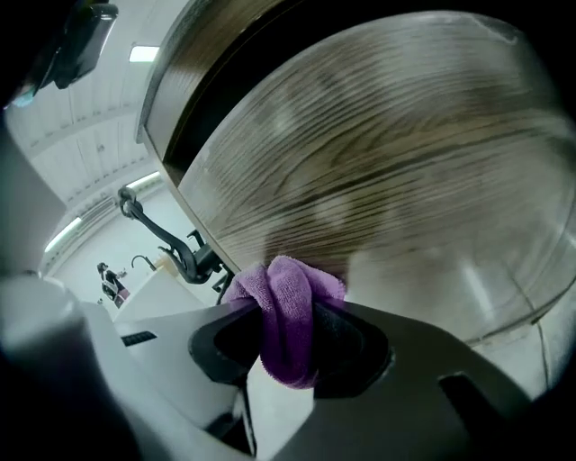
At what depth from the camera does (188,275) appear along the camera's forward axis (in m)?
0.72

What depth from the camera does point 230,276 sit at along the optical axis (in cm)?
104.7

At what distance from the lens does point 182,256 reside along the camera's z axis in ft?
2.28

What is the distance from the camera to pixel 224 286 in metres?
0.98

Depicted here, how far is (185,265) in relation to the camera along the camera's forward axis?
712 mm

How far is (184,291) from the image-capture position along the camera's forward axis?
931 millimetres

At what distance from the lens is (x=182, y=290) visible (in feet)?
3.01

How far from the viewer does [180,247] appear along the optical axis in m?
0.68
